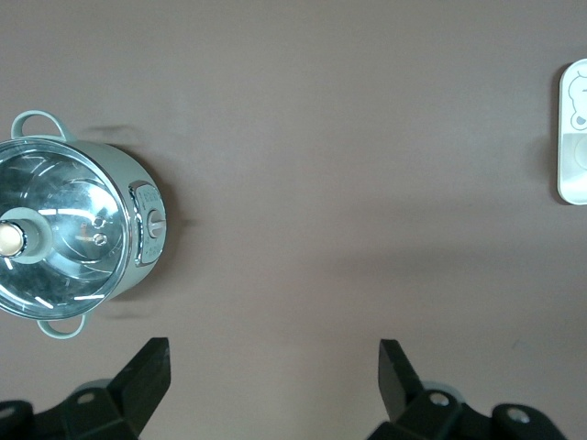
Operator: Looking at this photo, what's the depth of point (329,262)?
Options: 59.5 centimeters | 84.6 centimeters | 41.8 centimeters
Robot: 59.5 centimeters
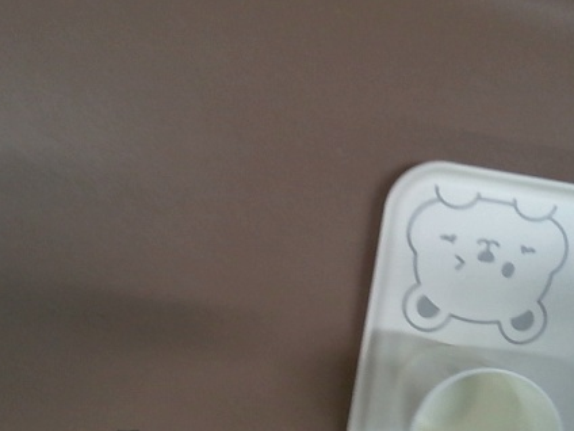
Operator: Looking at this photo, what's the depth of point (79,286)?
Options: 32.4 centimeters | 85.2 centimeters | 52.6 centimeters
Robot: 32.4 centimeters
